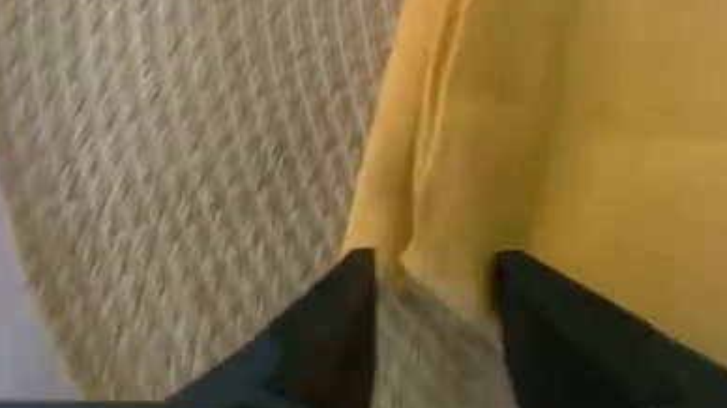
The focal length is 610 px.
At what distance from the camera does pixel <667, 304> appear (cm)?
11.3 centimeters

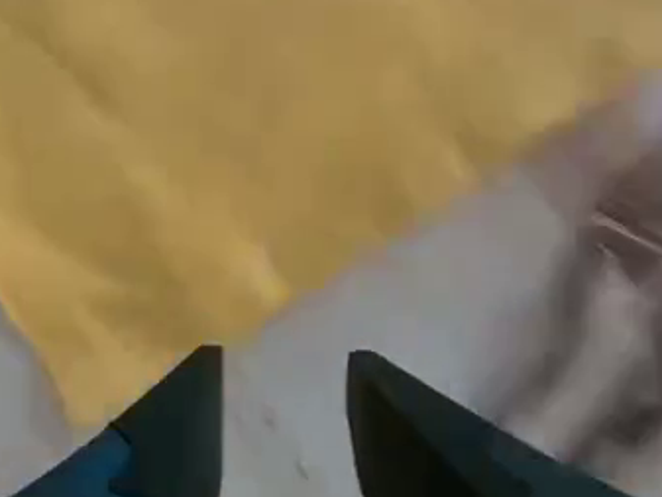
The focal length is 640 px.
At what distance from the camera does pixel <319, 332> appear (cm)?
16.9 centimeters

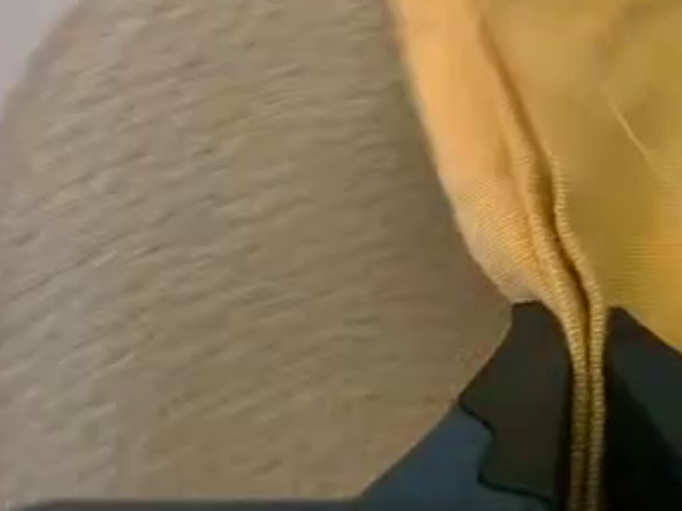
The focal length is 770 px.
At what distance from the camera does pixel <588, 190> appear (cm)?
11.0 centimeters

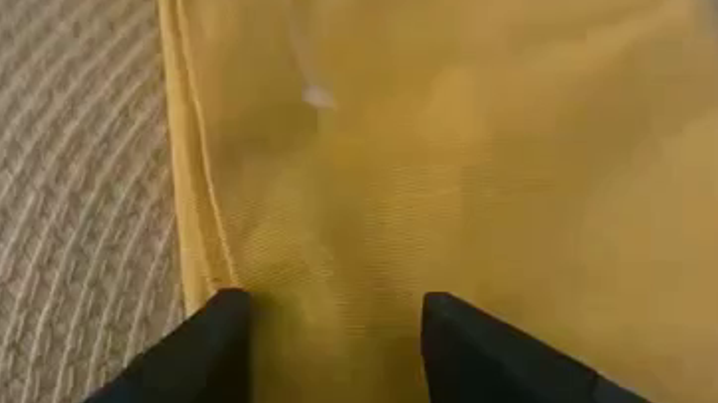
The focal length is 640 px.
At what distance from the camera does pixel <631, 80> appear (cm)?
14.4 centimeters

